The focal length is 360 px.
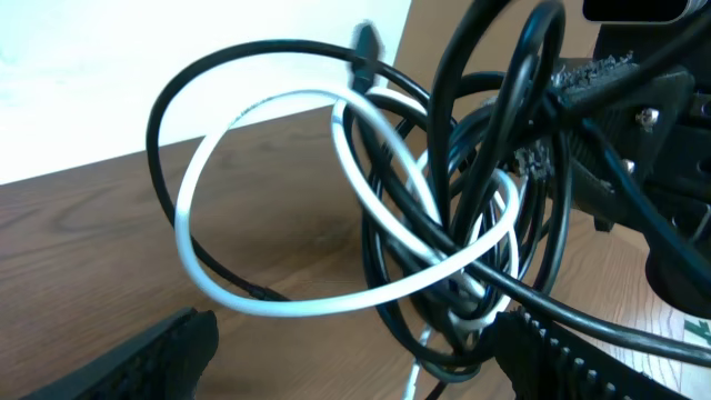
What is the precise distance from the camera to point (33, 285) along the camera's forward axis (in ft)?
1.241

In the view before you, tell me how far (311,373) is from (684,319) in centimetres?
66.0

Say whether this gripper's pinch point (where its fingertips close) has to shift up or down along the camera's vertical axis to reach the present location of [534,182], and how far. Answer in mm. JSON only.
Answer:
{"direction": "up", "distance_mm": 40}

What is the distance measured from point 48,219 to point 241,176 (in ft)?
0.835

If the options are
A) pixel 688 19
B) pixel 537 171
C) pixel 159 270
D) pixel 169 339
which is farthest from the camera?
pixel 159 270

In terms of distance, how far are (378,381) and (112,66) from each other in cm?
52.3

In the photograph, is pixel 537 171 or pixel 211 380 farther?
pixel 211 380

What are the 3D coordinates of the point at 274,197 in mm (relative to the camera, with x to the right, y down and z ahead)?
(-134, -6, 580)

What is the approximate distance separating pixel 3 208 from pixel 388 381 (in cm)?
50.6

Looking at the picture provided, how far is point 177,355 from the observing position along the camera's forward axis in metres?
0.080

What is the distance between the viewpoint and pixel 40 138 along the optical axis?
463 millimetres

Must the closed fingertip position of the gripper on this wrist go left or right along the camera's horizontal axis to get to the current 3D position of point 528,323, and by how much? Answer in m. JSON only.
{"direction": "right", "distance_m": 0.041}

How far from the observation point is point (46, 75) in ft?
1.409

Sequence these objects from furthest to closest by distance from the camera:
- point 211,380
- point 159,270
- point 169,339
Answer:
point 159,270, point 211,380, point 169,339

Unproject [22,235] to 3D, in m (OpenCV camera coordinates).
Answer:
(-0.393, 0.040, 0.418)

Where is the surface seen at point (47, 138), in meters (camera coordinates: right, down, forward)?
(-0.409, -0.082, 0.468)

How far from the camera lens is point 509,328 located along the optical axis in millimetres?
94

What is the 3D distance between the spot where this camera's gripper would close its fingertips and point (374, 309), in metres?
0.389

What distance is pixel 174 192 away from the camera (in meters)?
0.528

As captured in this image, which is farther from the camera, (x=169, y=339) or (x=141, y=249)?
(x=141, y=249)

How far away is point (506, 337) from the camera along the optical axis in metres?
0.095

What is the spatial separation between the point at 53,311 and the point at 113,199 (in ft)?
0.570

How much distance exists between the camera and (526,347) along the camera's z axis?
0.084m

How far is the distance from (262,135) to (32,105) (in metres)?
0.342

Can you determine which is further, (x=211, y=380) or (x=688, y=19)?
(x=211, y=380)

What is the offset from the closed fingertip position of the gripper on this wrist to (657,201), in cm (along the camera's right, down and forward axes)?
(12.9, -3.3, 5.8)

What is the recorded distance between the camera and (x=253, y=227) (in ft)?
1.708
